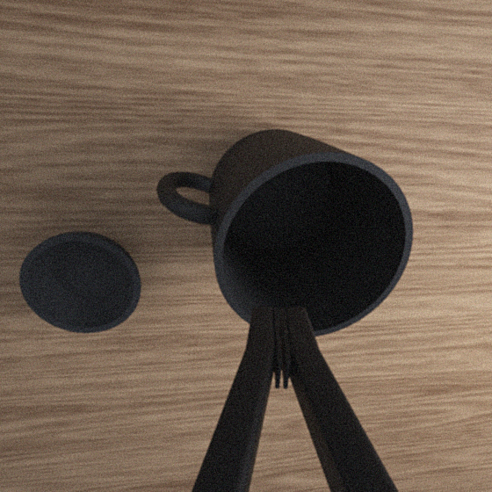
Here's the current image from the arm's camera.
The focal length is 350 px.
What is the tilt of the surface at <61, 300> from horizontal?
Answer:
62°
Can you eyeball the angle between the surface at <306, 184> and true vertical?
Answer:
90°
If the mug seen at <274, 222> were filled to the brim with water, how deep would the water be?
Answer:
0.10 metres
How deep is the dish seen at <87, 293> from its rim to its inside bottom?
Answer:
0.02 metres
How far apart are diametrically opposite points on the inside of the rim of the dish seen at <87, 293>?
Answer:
0.07 metres
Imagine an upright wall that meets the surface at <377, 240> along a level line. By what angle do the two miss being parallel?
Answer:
0°
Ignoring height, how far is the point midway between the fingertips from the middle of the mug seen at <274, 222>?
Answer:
0.03 metres
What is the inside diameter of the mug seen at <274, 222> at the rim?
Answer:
0.09 metres
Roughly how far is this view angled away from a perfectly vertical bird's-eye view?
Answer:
26°
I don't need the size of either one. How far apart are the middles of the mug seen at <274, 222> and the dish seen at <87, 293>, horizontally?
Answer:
0.15 metres
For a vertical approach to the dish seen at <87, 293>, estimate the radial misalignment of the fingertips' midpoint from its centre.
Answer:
0.12 metres
